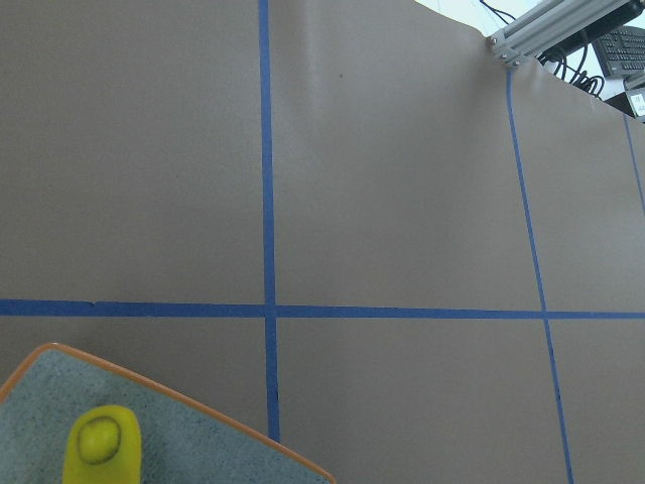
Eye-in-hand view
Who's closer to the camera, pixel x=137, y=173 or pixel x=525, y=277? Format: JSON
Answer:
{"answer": "pixel x=137, y=173"}
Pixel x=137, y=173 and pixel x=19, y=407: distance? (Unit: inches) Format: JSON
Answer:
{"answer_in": 7.0}
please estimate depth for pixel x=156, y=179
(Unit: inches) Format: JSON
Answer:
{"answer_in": 14.0}
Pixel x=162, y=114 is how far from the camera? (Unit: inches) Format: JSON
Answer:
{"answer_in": 14.6}
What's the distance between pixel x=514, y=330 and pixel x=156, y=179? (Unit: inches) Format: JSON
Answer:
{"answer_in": 17.3}
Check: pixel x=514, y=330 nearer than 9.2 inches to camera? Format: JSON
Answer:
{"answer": false}
